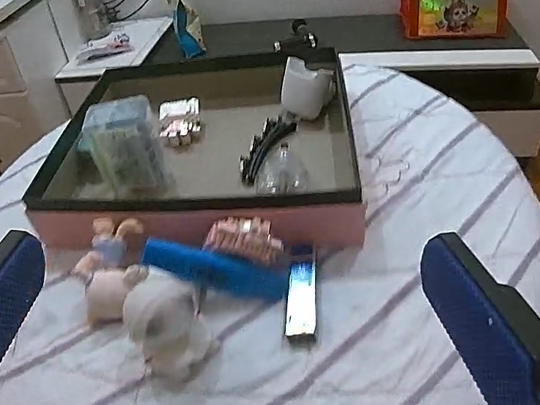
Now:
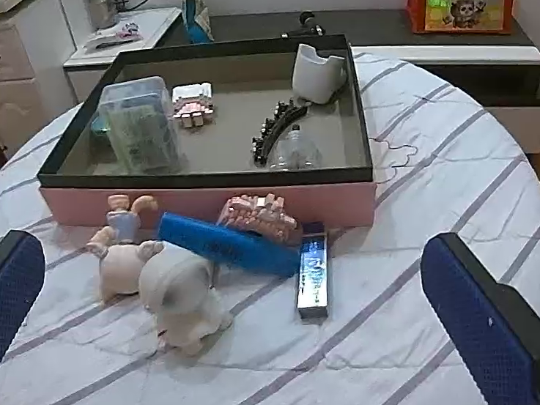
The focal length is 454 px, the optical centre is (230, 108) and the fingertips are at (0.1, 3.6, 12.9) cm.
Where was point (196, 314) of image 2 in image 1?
[182, 341]
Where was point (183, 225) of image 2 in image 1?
[168, 250]
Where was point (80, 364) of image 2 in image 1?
[68, 390]
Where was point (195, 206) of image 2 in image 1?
[180, 230]
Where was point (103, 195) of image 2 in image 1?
[88, 218]
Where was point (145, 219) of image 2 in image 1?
[130, 243]
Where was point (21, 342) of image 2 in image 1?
[10, 367]
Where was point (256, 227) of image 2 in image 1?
[242, 252]
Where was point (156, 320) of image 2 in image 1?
[141, 348]
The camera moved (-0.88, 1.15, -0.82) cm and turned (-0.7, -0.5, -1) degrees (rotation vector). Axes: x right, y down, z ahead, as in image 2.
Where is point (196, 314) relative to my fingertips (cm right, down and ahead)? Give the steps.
Match in image 1: (182, 341)
Lens distortion: too large to triangulate
Depth ≈ 26.8 cm
Right of the camera ≈ -2.1 cm
Down from the camera ≈ 13.1 cm
Offset = (right, down, depth) - fingertips = (-2.1, 13.1, 26.8) - (0.1, 3.6, 12.9) = (-2.2, 9.5, 13.9) cm
Between the fingers? no
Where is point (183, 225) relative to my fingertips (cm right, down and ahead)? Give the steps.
Match in image 1: (168, 250)
Lens distortion: too large to triangulate
Depth ≈ 31.2 cm
Right of the camera ≈ -3.3 cm
Down from the camera ≈ 8.2 cm
Offset = (right, down, depth) - fingertips = (-3.3, 8.2, 31.2) - (0.1, 3.6, 12.9) = (-3.4, 4.6, 18.3) cm
Between the fingers? no
